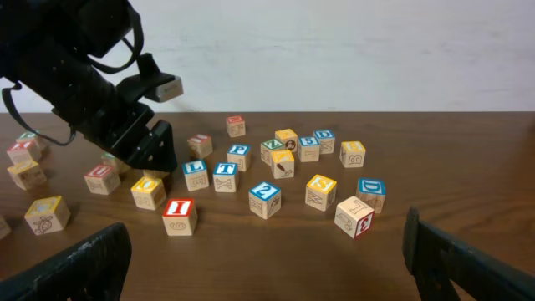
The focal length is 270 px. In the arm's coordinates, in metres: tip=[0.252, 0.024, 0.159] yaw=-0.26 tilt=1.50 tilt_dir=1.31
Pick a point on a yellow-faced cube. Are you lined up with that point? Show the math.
Yellow-faced cube: at (47, 216)
Spot straight below the gripper: below the picture
Offset right in the picture ≈ -0.259 m
Offset up in the picture ≈ 0.167 m
Picture right, in the arm's axes = (cos(yaw), sin(yaw)) = (cos(-0.26), sin(-0.26)) = (0.966, -0.257)
Picture up, in the arm's axes = (-sin(yaw), cos(yaw)) = (0.257, 0.966)
Move = offset right × picture right + offset up × picture up = -0.259 × (0.966, -0.257) + 0.167 × (0.257, 0.966) = (-0.207, 0.228) m
Target = tip + move = (0.252, 0.024) + (-0.207, 0.228) = (0.045, 0.252) m
Length of the move = √((-0.207)² + 0.228²) = 0.308 m
Lined up (within 0.02 m)? 0.308 ≥ 0.02, so no
